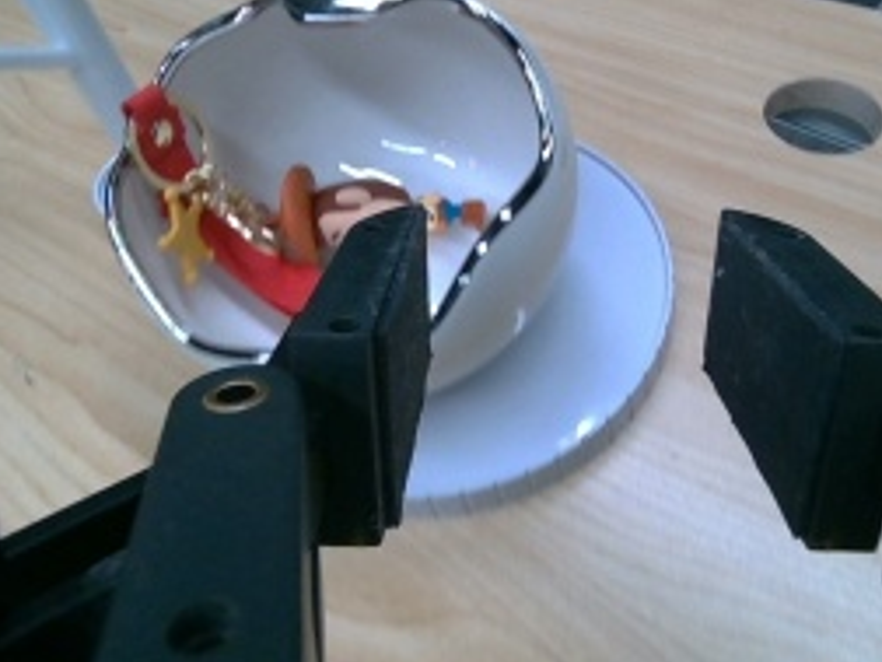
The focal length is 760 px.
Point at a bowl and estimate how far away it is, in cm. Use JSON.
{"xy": [348, 99], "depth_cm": 26.8}
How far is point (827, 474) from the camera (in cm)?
7.7
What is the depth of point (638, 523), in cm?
22.7
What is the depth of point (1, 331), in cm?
30.5
